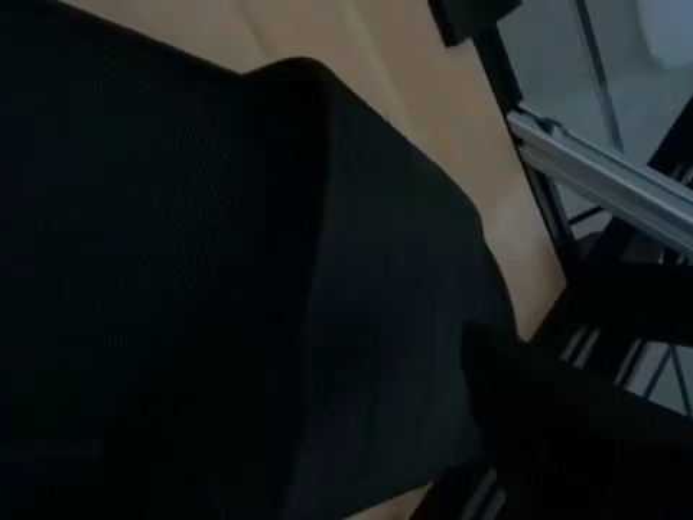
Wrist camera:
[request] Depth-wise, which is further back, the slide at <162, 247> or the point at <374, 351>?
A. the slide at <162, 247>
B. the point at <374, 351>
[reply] B
